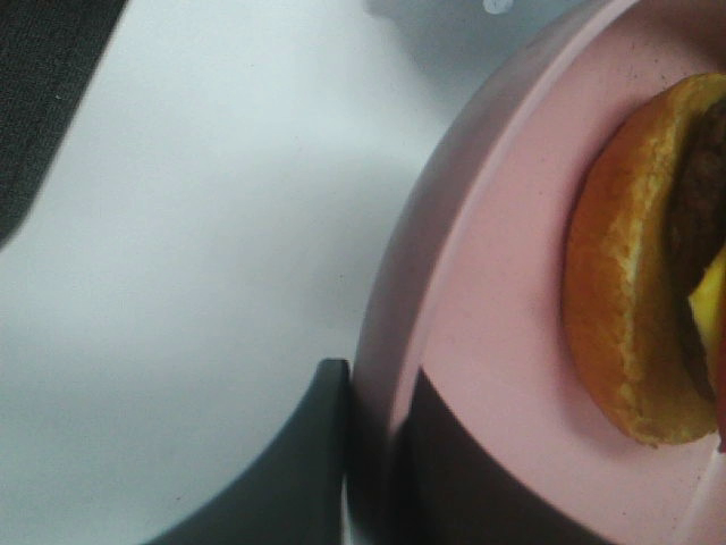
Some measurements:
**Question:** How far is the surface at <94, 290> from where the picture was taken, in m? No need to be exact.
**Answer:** That's 0.24 meters.

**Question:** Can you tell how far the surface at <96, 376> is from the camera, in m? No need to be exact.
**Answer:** The depth is 0.24 meters.

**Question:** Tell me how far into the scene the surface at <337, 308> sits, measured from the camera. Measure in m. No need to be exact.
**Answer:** Maybe 0.30 meters.

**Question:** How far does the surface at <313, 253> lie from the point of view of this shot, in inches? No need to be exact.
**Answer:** The surface at <313, 253> sits about 11 inches away.

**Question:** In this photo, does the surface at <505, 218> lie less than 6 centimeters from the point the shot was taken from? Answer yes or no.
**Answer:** No.

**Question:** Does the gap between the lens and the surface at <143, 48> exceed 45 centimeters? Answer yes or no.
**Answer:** No.

